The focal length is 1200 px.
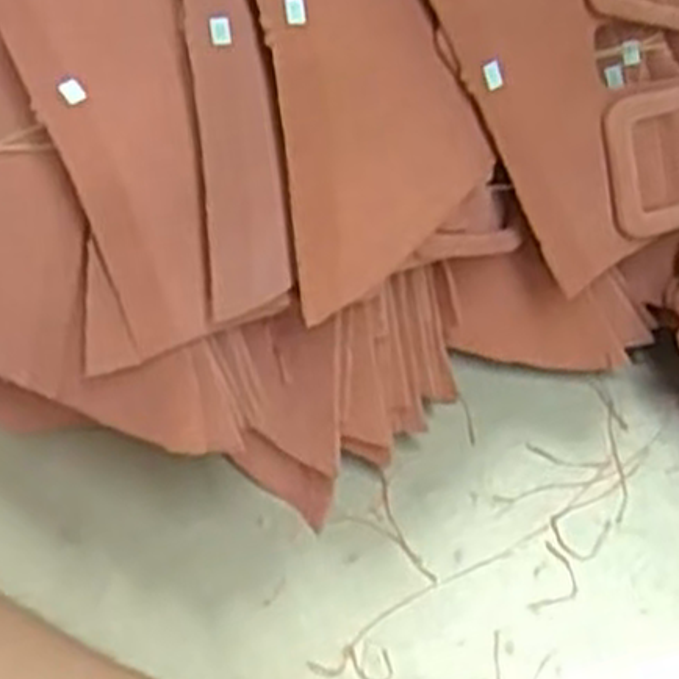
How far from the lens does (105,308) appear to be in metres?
0.362

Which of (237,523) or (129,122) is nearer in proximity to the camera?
(129,122)

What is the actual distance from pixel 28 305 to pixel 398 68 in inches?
5.42

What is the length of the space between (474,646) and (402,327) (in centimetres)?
10.8

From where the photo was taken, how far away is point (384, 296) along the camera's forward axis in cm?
38.8

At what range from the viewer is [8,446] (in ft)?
1.454

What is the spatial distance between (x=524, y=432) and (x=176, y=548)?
0.419 ft

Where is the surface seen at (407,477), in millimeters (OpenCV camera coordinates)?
(24, 48, 422)

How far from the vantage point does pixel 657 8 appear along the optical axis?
14.49 inches

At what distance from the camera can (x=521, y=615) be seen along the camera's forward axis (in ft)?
1.316

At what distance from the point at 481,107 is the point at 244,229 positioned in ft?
0.261

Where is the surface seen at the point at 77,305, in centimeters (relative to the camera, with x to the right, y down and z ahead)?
(-7.8, -1.0, 36.7)

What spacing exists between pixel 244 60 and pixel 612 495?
0.196 metres

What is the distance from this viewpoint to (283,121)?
1.115ft

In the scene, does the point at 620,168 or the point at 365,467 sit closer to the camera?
the point at 620,168

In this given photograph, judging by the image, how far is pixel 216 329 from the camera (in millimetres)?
366

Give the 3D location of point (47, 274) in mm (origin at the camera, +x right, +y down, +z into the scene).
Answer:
(-89, -20, 377)

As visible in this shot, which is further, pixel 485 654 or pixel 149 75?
pixel 485 654

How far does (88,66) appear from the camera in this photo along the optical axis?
35.7 centimetres

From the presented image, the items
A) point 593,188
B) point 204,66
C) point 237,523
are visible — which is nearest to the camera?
point 204,66

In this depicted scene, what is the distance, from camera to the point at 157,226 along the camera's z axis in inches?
13.96

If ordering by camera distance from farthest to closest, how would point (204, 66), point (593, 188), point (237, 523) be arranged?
point (237, 523), point (593, 188), point (204, 66)
